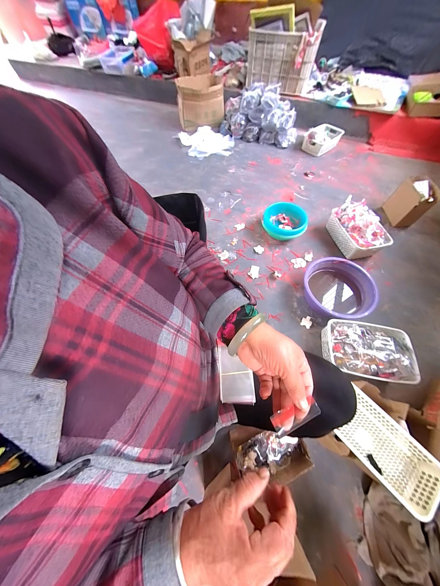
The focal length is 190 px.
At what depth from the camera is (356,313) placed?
75.7 cm

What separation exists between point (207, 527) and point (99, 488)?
0.376 ft

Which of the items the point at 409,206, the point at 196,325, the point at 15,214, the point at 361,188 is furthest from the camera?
the point at 361,188

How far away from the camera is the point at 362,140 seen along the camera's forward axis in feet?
4.908

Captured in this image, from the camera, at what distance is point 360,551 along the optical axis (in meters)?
0.522

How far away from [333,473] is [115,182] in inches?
37.05

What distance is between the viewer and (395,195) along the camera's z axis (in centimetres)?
107.9

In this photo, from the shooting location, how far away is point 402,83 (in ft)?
4.889

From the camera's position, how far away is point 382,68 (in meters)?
1.640

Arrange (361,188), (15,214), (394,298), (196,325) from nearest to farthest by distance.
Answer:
(15,214)
(196,325)
(394,298)
(361,188)

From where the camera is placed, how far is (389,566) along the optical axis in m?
0.474

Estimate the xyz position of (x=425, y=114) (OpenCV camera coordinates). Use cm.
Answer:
(143.1, -124.6, 129.4)

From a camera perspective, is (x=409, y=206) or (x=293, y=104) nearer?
(x=409, y=206)

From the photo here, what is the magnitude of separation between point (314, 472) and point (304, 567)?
443 mm

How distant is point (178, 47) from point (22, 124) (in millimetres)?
2712

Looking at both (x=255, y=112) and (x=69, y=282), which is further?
(x=255, y=112)

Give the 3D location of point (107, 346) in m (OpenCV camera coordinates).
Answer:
(-0.085, 0.041, 0.141)

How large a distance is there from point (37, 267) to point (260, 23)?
2.041m

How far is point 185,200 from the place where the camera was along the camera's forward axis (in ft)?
3.140

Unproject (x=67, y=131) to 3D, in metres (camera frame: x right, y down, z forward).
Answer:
(-0.107, -0.113, 0.130)

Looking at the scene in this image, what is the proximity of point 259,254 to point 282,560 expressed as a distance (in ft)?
3.160

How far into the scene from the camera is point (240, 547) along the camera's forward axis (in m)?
0.170

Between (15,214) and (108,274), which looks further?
(108,274)
